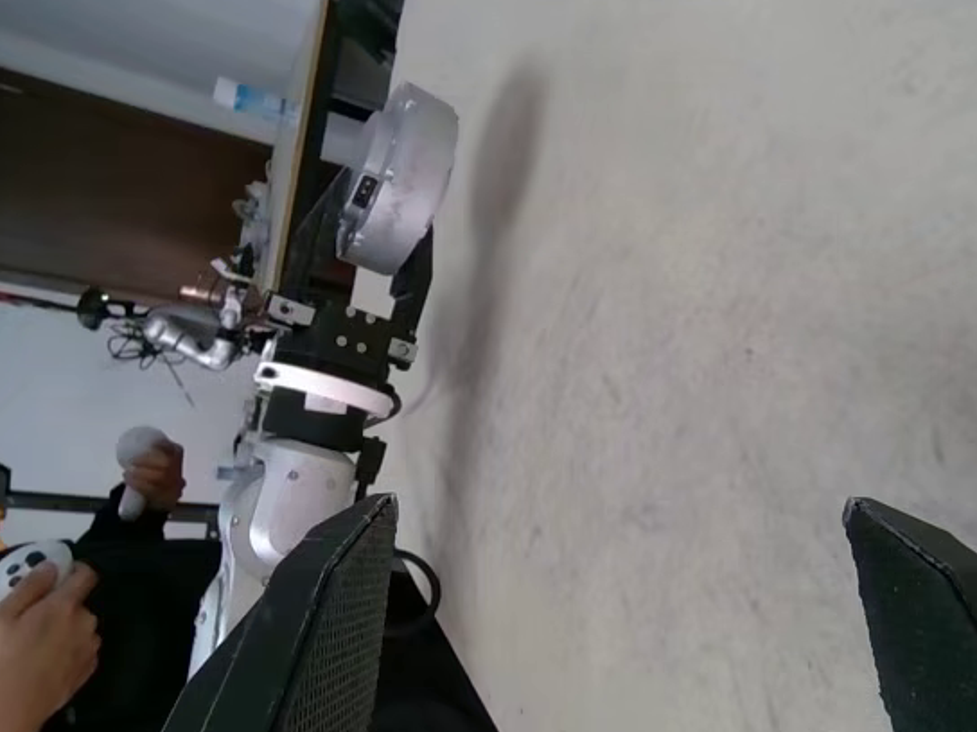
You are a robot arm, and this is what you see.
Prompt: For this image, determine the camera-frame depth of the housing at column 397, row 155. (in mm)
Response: The distance from the camera to the housing at column 397, row 155 is 320 mm.

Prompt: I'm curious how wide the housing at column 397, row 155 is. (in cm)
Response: Side to side, the width of the housing at column 397, row 155 is about 4.1 cm.

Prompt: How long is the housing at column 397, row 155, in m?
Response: Lengthwise, the housing at column 397, row 155 comes in at around 0.087 m.

